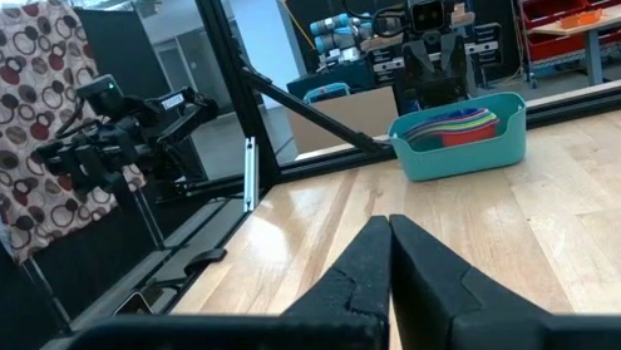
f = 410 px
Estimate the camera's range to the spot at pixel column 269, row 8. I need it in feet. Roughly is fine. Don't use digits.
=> fourteen feet
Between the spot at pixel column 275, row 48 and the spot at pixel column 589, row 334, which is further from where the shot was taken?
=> the spot at pixel column 275, row 48
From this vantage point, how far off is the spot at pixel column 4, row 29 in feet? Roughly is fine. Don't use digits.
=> seven feet
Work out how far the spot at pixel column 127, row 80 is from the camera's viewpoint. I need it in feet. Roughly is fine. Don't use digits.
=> nine feet
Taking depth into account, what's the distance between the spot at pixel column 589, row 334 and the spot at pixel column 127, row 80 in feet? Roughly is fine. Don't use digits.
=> ten feet
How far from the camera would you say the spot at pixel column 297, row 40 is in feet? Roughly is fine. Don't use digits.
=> fourteen feet
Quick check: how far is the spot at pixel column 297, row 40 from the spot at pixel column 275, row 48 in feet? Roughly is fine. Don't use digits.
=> one foot
